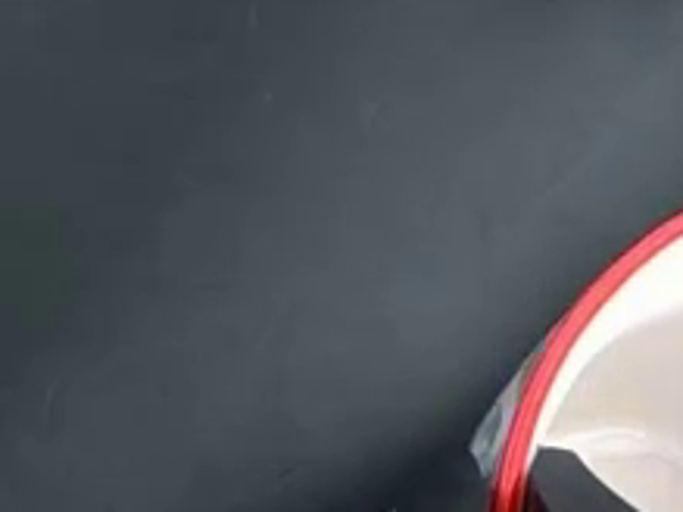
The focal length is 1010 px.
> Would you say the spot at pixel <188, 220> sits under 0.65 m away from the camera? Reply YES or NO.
YES
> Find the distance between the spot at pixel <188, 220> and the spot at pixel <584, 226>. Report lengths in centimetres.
about 14.7 cm
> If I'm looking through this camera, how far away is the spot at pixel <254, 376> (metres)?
about 0.347 m
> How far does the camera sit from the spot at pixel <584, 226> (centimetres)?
about 37.6 cm
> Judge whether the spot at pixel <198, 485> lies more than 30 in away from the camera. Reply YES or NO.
NO
